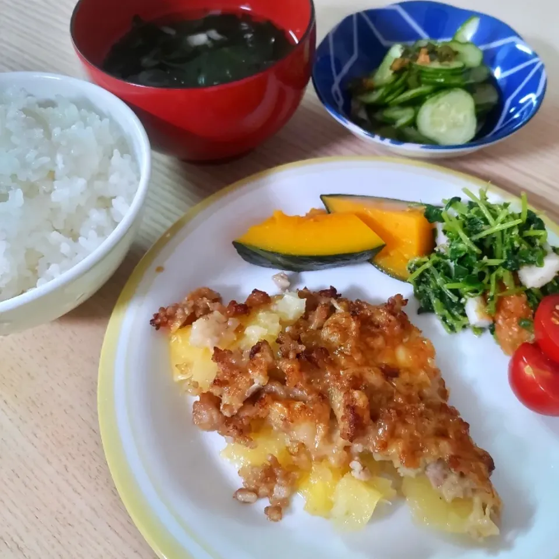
hey which is further back, the cucumber salad near (428, 91) or the browned cheese crust
Format: JSON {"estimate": "cucumber salad"}
Check whether the width of the cucumber salad near (428, 91) is under 1.5 inches. Format: JSON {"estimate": false}
how wide would u say the kabocha pumpkin slice near (308, 241) is
Answer in inches. Format: JSON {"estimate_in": 1.0}
I'd like to know the width of the browned cheese crust. Answer in inches. Format: JSON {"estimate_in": 3.5}
How wide should I open the fingers to get around the sliced cucumber near (448, 117) in inches? Format: JSON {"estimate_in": 1.2}
How far is the wakame seaweed in soup near (195, 50) to the cucumber salad near (428, 91) in inches? Format: JSON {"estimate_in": 4.6}
Length of the wakame seaweed in soup in inches? Format: JSON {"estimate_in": 3.5}
How far is the kabocha pumpkin slice near (308, 241) from me, looking through this camera in inches? Format: JSON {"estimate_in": 14.8}
